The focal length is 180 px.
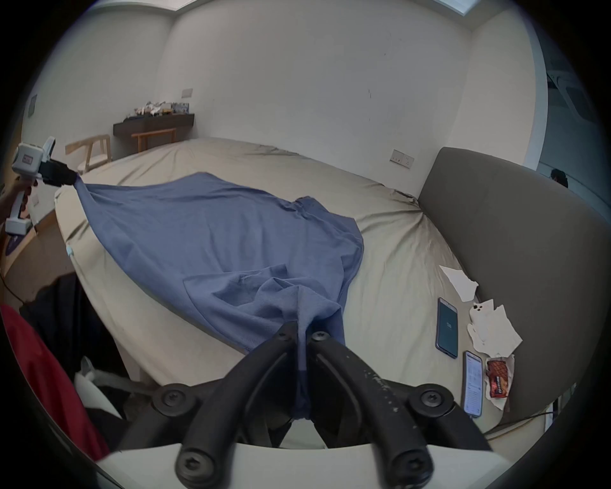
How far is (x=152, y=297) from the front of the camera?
20.9 cm

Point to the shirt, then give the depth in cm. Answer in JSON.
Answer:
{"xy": [206, 238], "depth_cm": 33.1}

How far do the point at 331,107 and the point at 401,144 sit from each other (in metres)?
0.587

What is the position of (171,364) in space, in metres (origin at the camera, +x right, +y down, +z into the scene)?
(-0.177, 0.157, 0.159)

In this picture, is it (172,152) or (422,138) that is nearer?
(172,152)

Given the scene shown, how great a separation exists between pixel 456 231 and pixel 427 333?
2.081 feet

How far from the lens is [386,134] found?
108.7 centimetres

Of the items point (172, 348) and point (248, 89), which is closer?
point (172, 348)

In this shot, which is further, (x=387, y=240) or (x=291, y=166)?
(x=291, y=166)

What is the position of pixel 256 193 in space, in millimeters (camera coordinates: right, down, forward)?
(-156, -165, 549)

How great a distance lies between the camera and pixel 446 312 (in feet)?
1.146

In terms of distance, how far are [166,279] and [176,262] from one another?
48 mm

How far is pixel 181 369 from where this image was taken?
0.160m

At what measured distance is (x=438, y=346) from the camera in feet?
0.881

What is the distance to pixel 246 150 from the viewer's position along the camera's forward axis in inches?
43.38

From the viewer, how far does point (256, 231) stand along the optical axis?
0.389m

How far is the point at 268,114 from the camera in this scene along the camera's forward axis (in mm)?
1215

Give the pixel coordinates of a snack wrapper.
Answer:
(498, 380)

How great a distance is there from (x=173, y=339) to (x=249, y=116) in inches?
65.26
